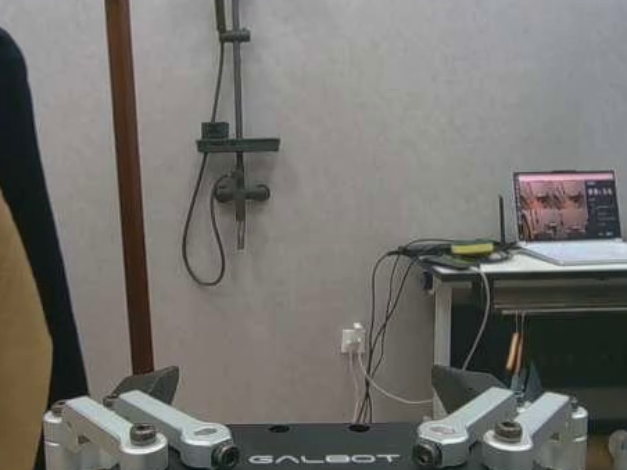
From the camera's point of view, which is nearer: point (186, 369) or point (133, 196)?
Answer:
point (133, 196)
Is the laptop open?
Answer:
Yes, it is.
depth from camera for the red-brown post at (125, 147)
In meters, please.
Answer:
around 0.91 meters
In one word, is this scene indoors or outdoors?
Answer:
Indoors
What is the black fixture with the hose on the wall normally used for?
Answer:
Showering
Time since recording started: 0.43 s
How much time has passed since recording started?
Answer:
0.43 s have passed since recording started.
